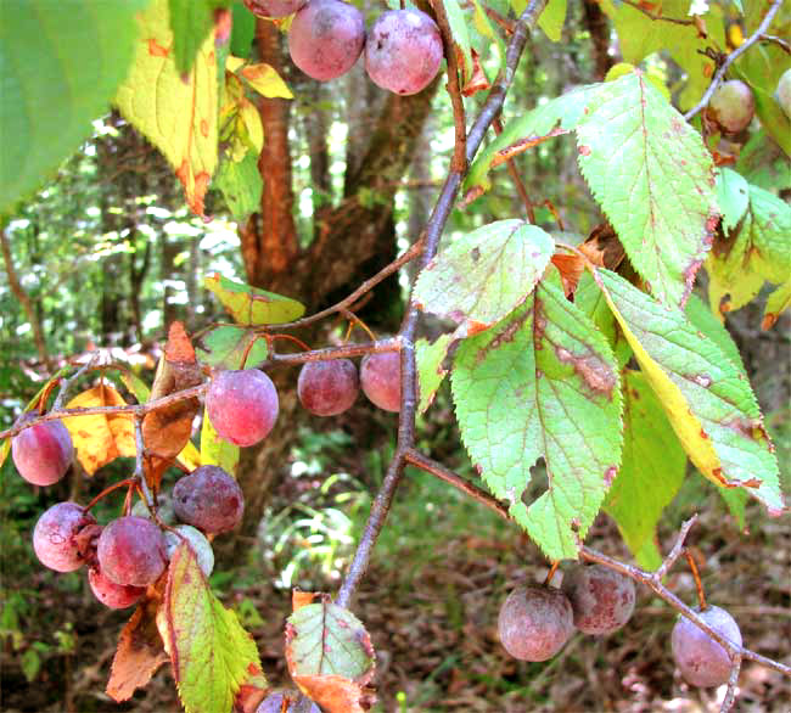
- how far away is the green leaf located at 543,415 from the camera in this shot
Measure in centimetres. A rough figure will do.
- Around 38 cm.
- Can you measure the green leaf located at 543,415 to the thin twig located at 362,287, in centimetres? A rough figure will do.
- My estimate is 11 cm.
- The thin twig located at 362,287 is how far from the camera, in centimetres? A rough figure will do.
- Its depth is about 46 cm.
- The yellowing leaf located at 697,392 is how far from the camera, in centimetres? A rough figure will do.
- It's roughly 38 cm from the lens.
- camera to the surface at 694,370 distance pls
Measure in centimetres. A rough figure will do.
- 38 cm from the camera.
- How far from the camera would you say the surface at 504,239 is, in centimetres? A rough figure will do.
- I'd estimate 39 cm.
